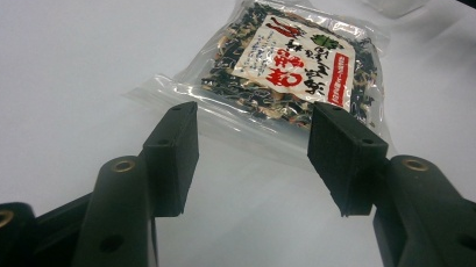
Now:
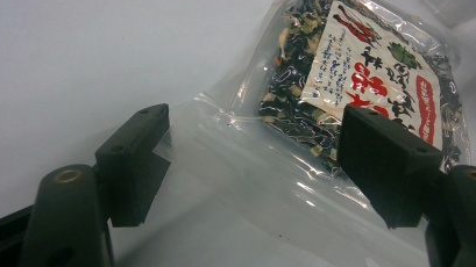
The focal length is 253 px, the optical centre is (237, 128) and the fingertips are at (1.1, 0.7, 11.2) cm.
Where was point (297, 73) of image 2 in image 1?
[230, 61]
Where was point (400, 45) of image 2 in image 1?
[324, 36]
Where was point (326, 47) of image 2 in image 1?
[255, 43]
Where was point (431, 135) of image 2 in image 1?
[342, 89]
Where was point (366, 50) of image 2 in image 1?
[290, 41]
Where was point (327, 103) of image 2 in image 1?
[251, 75]
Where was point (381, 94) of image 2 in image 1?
[298, 66]
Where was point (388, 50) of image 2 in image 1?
[310, 39]
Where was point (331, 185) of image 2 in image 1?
[250, 120]
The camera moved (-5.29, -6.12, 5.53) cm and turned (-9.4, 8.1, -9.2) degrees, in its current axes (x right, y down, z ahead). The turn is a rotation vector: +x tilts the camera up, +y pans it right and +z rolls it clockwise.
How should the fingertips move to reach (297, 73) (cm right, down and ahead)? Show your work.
Match in image 1: (230, 61)
Lens distortion: small
Without the rotation = (230, 61) rotated by (9.4, -8.1, 9.2) degrees = (208, 10)
Shift in x = 208 − 297 = -89 px
Pixels from centre = 208 − 237 = -29 px
Depth = (focal length × move right − pixels from centre × move ahead) ÷ shift = (253 × (-5.29) − (-29) × 5.53) ÷ (-89) = (-1338.37 − (-160.37)) ÷ (-89) = -1178 ÷ (-89) = 13.2 cm
Right of the camera = (x − centre x) × depth ÷ focal length = (297 − 237) × 13.2 ÷ 253 = 3.1 cm
Down from the camera = (y − centre y) × depth ÷ focal length = (73 − 128) × 13.2 ÷ 253 = -2.9 cm
Offset = (right, down, depth) − fingertips = (3.1, -2.9, 13.2) − (1.1, 0.7, 11.2) = (2.0, -3.6, 2.0) cm
Would the fingertips close on that exact spot? no
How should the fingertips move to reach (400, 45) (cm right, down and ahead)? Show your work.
Match in image 1: (324, 36)
Lens distortion: small
Without the rotation = (324, 36) rotated by (9.4, -8.1, 9.2) degrees = (307, 4)
Shift in x = 307 − 400 = -93 px
Pixels from centre = 307 − 237 = 70 px
Depth = (focal length × move right − pixels from centre × move ahead) ÷ shift = (253 × (-5.29) − 70 × 5.53) ÷ (-93) = (-1338.37 − 387.1) ÷ (-93) = -1725.47 ÷ (-93) = 18.6 cm
Right of the camera ≈ 12.2 cm
Down from the camera ≈ -6.2 cm
Offset = (right, down, depth) − fingertips = (12.2, -6.2, 18.6) − (1.1, 0.7, 11.2) = (11.1, -6.9, 7.4) cm
Would the fingertips close on that exact spot? no
